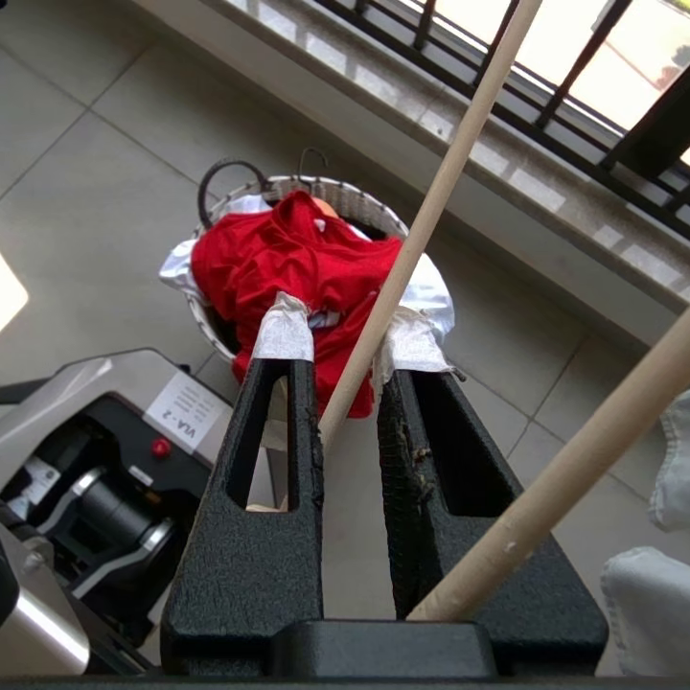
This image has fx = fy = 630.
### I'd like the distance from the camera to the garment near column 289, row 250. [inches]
~36.6 in

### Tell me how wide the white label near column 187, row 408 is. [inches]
~4.0 in

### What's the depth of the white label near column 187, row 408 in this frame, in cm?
~99.7 cm

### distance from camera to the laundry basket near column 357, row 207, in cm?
~101.1 cm

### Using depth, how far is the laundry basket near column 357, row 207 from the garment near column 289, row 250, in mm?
~160 mm

